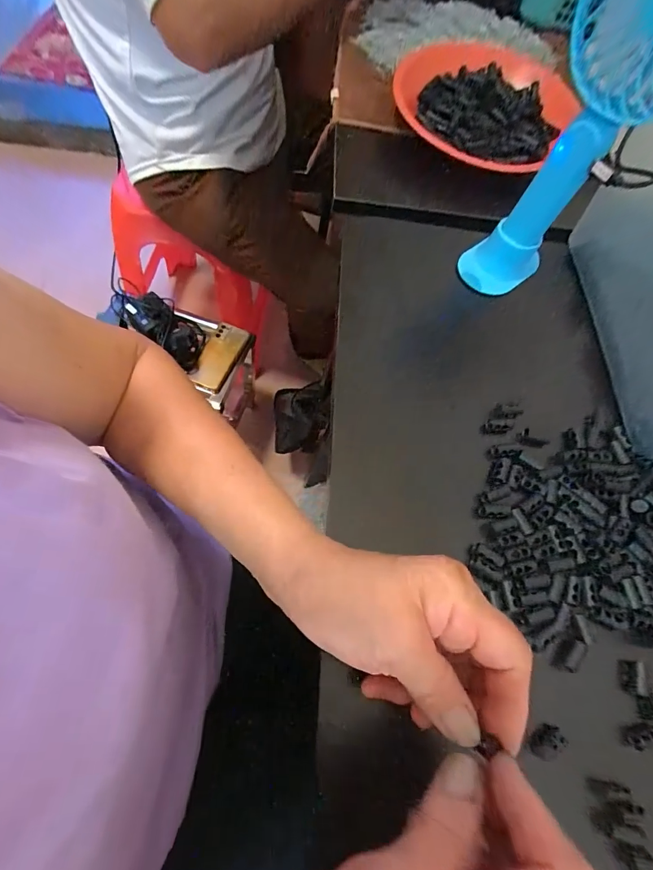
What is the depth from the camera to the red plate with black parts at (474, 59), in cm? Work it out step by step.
Edges: (395, 107), (581, 107)
True size across the line of sight ≈ 19.9 cm
Size in the image = 581 - 395 = 186 px
Focal length ≈ 390 px
Distance from the camera = focal length × true size / size in the image = 390 × 19.9 / 186 = 41.7 cm
